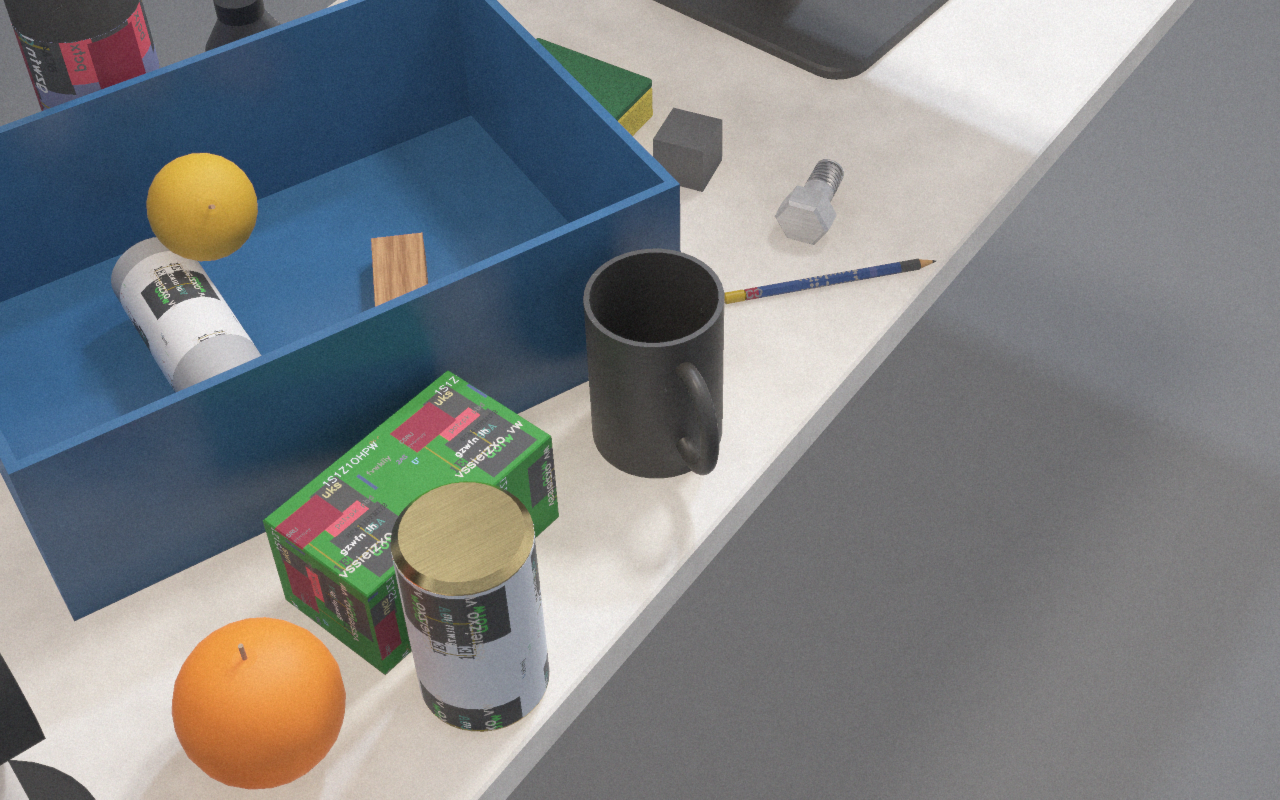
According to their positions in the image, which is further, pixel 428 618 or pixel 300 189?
pixel 300 189

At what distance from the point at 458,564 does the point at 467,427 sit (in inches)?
5.54

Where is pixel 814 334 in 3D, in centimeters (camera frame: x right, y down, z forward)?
(10.4, -3.9, 105.8)

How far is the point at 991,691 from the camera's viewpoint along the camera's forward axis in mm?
1825

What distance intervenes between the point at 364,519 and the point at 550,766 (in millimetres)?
948

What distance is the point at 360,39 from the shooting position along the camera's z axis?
1113 mm

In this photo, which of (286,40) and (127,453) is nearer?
(127,453)

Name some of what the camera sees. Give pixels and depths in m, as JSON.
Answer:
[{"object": "mug", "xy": [656, 377], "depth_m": 0.925}, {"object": "bolt", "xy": [811, 204], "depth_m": 1.090}]

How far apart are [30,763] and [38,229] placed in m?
0.371

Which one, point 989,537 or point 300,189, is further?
point 989,537

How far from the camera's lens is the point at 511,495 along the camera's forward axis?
82.5 cm

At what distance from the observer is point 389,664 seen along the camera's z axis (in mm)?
899

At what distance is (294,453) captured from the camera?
94.0 cm

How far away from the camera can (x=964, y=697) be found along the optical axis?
182.1 cm

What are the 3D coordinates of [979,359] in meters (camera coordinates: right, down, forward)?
(0.411, -0.049, 2.143)

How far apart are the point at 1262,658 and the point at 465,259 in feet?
3.662

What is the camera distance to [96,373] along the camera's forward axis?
1.047 metres

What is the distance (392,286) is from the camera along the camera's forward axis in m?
1.063
